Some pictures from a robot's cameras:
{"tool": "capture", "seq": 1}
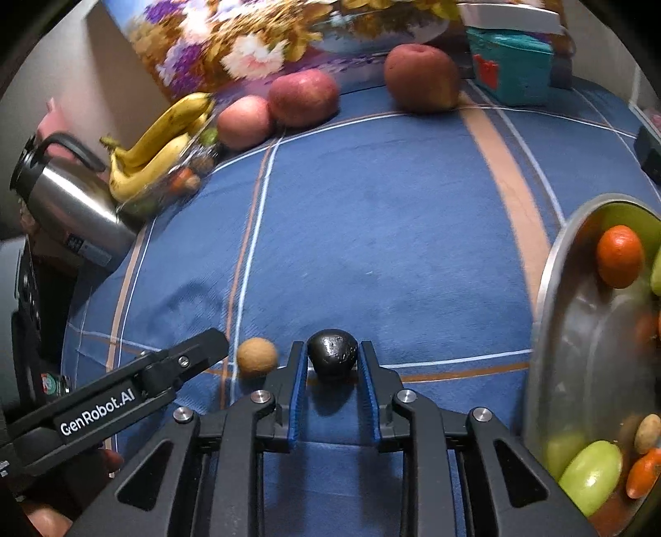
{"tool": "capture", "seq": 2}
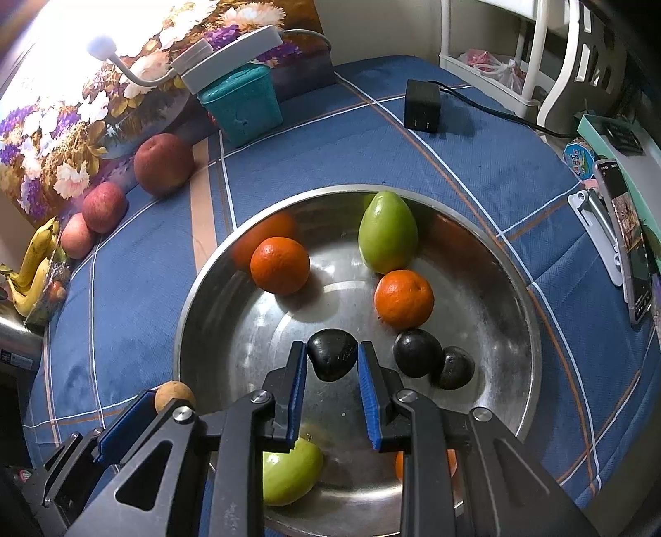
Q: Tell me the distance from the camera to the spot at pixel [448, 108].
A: about 23.7 cm
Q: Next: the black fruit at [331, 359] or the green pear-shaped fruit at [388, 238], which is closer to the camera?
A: the black fruit
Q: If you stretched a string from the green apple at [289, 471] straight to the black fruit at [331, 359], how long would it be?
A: about 6.8 cm
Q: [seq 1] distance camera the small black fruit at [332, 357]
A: about 11.2 cm
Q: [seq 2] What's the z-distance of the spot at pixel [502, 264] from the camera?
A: about 13.0 cm
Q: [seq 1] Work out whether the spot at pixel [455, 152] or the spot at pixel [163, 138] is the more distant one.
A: the spot at pixel [163, 138]
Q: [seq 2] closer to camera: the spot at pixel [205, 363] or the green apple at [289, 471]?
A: the green apple at [289, 471]
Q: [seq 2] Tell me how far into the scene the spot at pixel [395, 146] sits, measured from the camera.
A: about 21.8 cm
